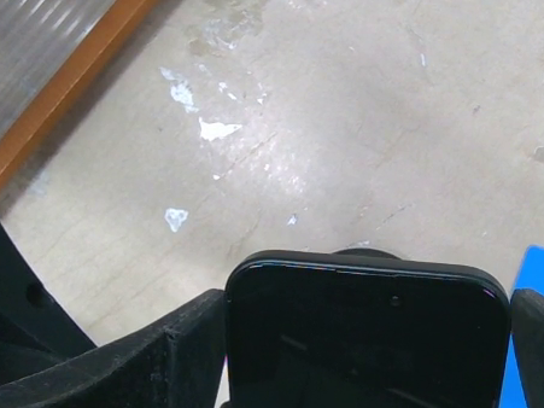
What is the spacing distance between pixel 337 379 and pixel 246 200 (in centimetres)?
27.2

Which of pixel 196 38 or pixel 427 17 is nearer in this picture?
pixel 427 17

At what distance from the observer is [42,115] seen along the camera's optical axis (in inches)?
15.75

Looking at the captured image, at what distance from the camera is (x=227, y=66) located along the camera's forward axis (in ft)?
1.329

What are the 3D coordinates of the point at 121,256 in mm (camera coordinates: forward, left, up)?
(408, 107, -39)

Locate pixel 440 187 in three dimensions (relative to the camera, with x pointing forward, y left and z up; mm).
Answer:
(367, -122, 12)

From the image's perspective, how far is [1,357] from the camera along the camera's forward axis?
17.9 cm

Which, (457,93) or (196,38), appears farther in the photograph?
(196,38)

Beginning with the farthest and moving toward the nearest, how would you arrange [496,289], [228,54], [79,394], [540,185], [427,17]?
1. [228,54]
2. [427,17]
3. [540,185]
4. [496,289]
5. [79,394]

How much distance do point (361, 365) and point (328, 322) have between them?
1.3cm

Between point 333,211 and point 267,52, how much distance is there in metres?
0.127

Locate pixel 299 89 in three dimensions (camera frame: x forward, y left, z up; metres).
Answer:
(0.393, -0.022, 0.083)

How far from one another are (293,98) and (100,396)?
0.330m

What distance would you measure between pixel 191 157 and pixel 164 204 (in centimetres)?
3.9

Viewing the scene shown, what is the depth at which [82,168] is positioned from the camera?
41.9 centimetres

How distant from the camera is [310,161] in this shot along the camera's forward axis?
387 millimetres

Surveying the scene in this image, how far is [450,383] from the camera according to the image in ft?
0.391

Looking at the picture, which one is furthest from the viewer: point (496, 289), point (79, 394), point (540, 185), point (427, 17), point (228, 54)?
point (228, 54)

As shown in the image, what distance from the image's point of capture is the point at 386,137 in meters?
0.378

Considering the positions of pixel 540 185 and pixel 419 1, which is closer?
pixel 540 185

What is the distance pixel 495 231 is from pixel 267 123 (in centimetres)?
18.3

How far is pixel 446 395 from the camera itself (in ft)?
0.394

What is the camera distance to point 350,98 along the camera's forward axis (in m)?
0.385
